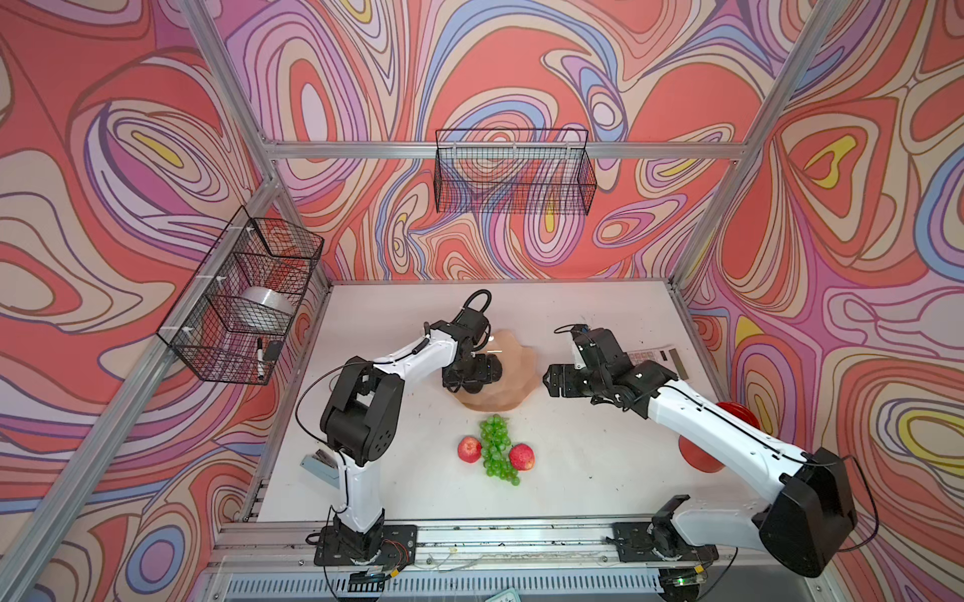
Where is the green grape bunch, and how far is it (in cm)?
(495, 437), 84.5 cm
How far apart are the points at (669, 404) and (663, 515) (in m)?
0.270
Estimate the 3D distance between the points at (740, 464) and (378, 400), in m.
0.476
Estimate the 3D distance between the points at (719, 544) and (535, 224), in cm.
86.7
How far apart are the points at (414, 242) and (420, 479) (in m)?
0.690
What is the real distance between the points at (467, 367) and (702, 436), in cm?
46.1
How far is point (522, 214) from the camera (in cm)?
110.3
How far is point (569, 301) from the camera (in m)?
1.200
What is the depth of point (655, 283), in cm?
126.4
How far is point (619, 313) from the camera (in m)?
1.165
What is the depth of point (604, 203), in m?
1.058
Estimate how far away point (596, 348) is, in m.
0.631
